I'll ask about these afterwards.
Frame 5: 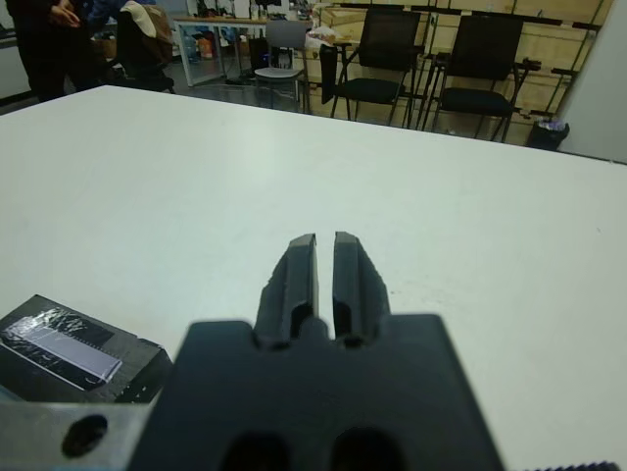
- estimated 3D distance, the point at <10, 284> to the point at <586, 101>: 114.5 inches
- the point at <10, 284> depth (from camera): 9.5 inches
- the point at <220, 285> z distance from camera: 9.7 inches
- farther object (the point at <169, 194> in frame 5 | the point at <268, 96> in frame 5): the point at <268, 96> in frame 5
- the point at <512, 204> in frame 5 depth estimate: 13.8 inches
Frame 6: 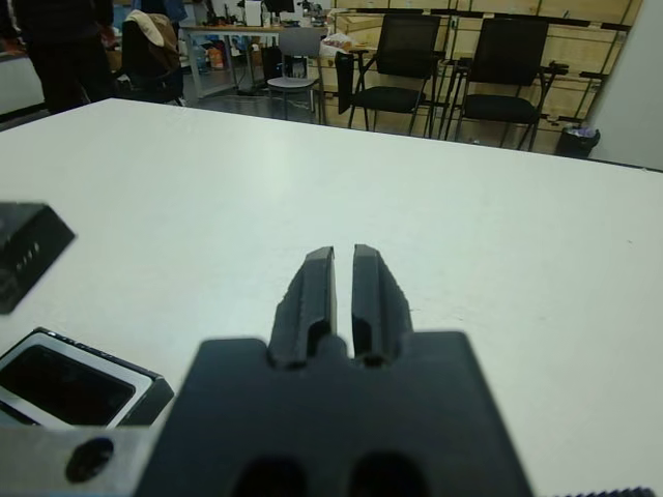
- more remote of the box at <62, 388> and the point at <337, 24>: the point at <337, 24>
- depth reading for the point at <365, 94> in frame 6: 84.3 inches
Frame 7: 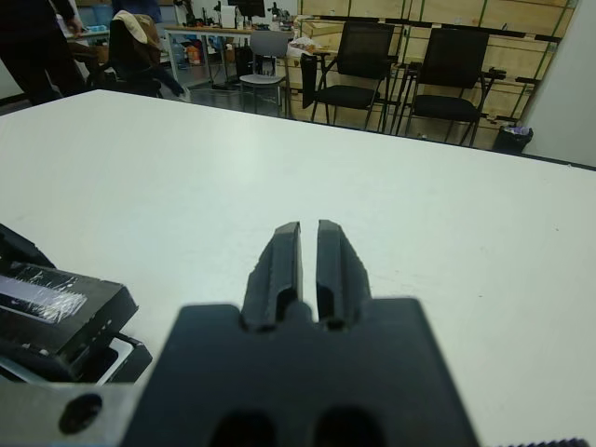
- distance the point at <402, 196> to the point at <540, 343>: 8.6 inches
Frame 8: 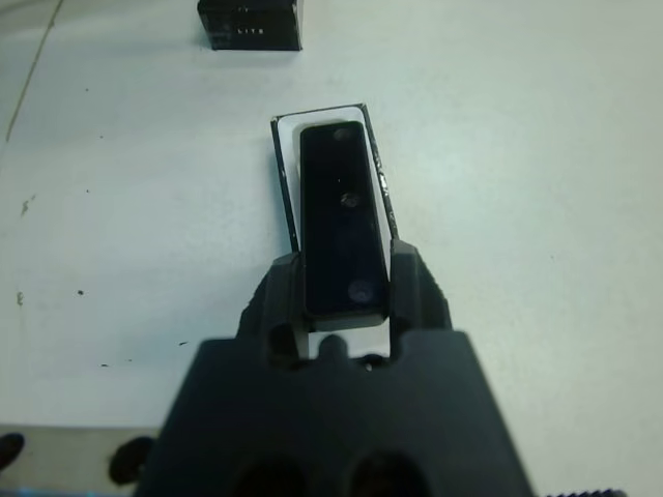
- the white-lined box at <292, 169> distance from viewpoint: 5.8 inches
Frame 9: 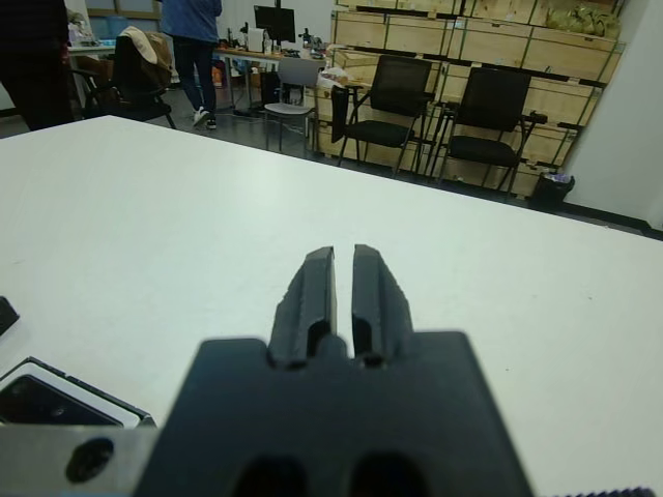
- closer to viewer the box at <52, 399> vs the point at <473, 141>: the box at <52, 399>
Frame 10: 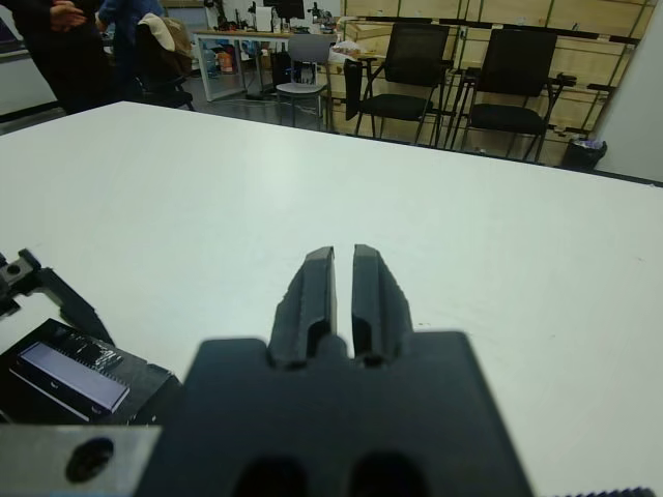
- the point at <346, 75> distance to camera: 84.1 inches
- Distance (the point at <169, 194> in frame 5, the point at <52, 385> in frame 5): 9.8 inches
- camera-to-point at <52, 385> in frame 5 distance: 6.0 inches
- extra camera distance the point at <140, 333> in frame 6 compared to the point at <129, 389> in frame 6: 2.2 inches
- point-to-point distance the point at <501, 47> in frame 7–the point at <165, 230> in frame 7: 106.7 inches
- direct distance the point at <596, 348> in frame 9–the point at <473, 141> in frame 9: 88.4 inches
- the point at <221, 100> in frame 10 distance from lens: 139.8 inches
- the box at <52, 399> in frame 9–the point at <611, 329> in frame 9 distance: 18.6 inches
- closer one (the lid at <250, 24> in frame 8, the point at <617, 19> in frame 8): the lid at <250, 24> in frame 8
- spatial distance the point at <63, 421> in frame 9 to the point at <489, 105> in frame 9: 102.8 inches
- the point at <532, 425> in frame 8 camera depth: 5.7 inches
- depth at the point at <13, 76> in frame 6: 109.5 inches
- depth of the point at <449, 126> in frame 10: 92.7 inches
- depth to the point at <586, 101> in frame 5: 77.1 inches
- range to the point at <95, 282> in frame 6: 10.5 inches
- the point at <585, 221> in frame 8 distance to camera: 6.7 inches
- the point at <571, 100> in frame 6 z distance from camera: 82.8 inches
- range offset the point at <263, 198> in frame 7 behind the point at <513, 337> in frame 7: 5.6 inches
